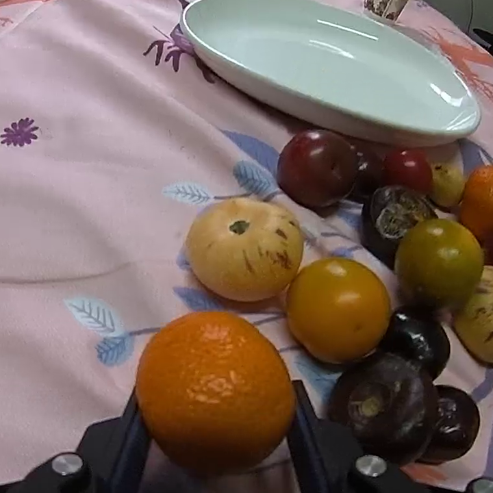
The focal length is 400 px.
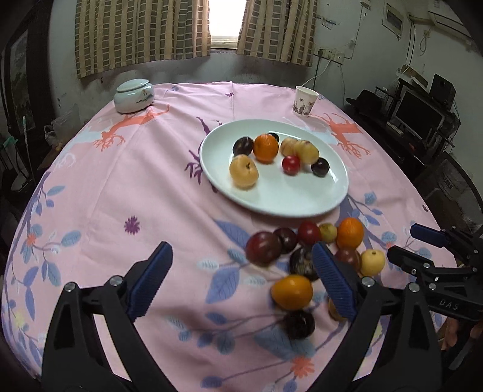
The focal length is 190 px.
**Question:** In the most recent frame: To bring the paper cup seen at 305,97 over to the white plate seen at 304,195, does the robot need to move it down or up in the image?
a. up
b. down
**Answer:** b

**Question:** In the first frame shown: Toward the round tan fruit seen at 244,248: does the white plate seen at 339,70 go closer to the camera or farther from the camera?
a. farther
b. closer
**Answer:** b

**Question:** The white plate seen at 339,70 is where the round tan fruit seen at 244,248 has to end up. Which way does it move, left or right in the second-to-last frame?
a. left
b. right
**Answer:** b

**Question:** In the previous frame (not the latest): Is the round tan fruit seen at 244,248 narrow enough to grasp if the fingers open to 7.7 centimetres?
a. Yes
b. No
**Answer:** a

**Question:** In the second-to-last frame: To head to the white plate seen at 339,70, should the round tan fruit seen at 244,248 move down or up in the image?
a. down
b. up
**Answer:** b

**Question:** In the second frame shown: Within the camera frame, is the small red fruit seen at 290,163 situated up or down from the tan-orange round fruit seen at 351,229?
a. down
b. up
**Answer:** b

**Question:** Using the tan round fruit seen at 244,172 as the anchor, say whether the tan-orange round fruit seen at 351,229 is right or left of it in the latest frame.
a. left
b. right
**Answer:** b

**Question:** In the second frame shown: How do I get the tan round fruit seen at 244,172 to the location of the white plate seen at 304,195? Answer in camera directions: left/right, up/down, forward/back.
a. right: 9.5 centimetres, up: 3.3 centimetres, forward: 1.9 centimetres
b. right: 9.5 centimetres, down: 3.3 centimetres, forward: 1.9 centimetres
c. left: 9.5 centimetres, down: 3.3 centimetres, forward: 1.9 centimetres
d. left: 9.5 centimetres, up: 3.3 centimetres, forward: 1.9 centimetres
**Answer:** b

